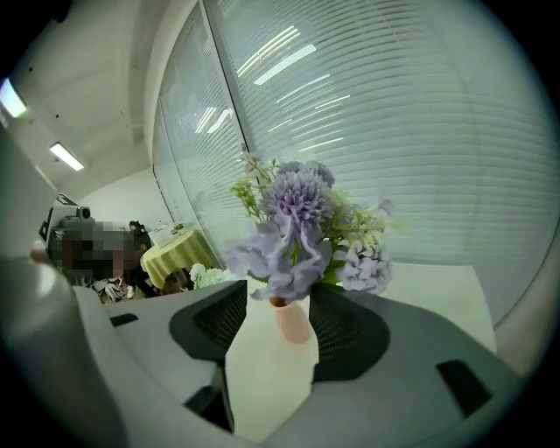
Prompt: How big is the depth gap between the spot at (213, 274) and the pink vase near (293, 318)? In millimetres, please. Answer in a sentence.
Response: The depth gap between the pink vase near (293, 318) and the farther spot at (213, 274) is 172 millimeters.

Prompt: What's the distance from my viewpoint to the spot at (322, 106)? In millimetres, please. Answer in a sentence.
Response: The spot at (322, 106) has a depth from the camera of 263 millimeters.

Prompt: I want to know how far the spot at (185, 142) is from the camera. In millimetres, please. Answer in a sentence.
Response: Seen from the camera, the spot at (185, 142) lies at a depth of 770 millimeters.

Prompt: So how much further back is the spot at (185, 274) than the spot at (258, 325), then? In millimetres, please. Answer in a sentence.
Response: Seen from the camera, the spot at (185, 274) lies further off than the spot at (258, 325) by about 1346 millimeters.

